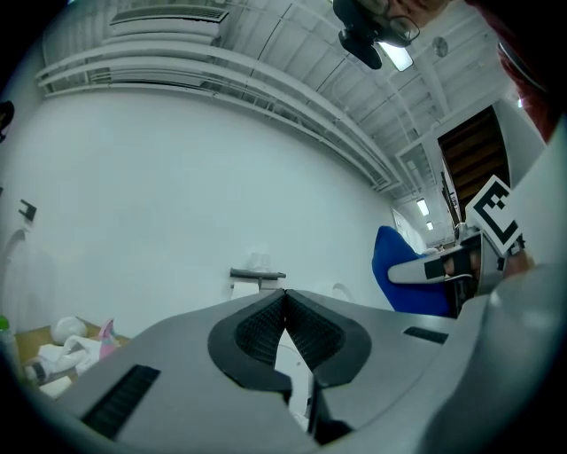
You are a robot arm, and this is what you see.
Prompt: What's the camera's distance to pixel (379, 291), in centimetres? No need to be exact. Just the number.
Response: 140

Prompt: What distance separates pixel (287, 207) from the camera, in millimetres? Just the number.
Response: 1037

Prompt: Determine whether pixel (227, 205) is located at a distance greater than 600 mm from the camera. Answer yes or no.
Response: Yes

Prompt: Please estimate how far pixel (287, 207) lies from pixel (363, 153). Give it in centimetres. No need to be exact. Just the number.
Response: 156

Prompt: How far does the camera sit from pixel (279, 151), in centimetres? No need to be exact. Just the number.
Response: 122

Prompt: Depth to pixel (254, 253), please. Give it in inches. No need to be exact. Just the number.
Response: 28

